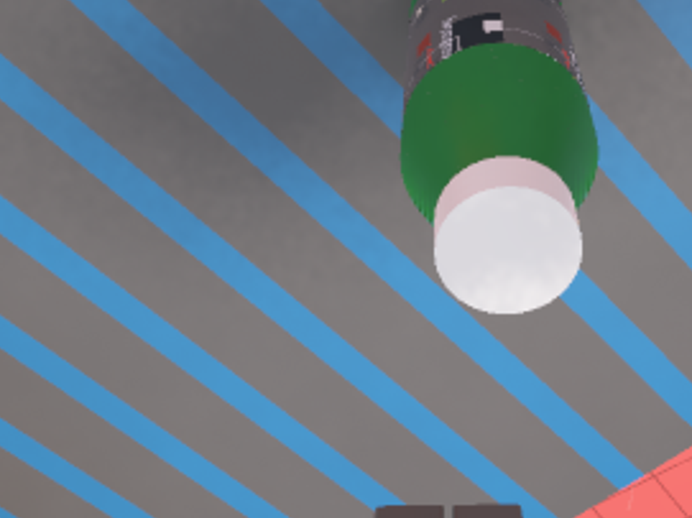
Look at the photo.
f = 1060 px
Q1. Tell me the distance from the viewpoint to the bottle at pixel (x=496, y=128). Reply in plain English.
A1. Depth: 226 millimeters.

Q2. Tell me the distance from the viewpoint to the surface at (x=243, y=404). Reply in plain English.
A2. Depth: 415 millimeters.

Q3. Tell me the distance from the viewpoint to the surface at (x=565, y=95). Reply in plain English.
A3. Depth: 237 millimeters.

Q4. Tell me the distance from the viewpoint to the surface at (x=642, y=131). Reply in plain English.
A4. Depth: 343 millimeters.

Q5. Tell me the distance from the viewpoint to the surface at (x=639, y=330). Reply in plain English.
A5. Depth: 383 millimeters.

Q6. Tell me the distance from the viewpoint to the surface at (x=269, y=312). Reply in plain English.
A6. Depth: 391 millimeters.

